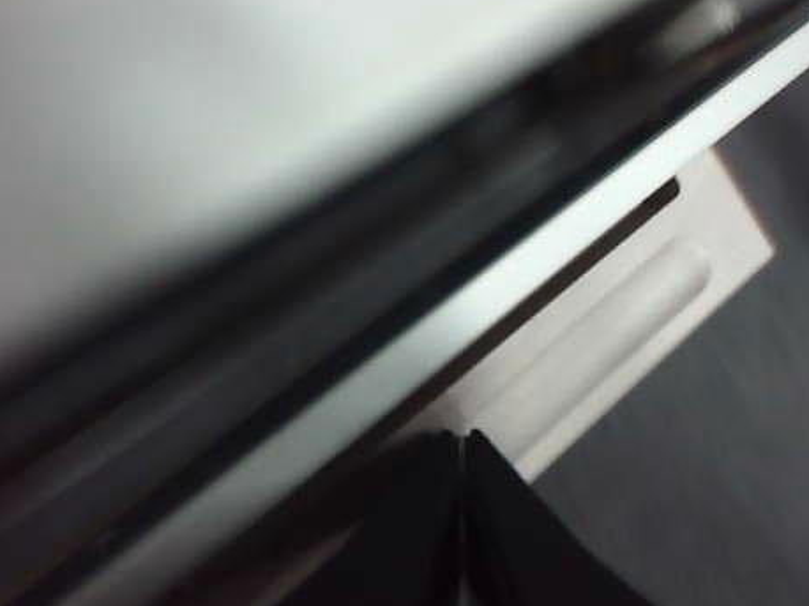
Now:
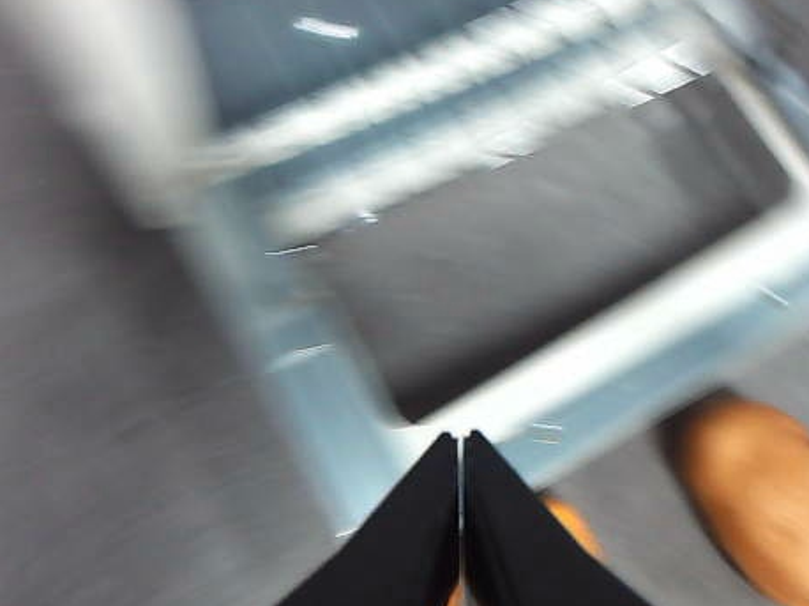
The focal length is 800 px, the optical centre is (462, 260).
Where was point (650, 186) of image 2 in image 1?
hidden
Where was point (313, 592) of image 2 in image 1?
on the gripper
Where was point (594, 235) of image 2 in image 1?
hidden
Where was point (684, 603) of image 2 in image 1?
out of view
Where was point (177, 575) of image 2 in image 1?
out of view
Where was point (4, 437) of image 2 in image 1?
out of view
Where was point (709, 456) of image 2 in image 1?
out of view
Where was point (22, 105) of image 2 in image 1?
out of view
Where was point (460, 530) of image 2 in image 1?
on the gripper
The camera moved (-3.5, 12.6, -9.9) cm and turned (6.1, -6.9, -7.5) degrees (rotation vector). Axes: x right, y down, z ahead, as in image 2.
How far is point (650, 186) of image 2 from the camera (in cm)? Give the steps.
Same point in image 1: hidden, so can't triangulate
Estimated depth ≈ 41.4 cm
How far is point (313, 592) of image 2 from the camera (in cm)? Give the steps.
Same point in image 1: it moves with the camera, so can't triangulate
Estimated depth ≈ 8.0 cm
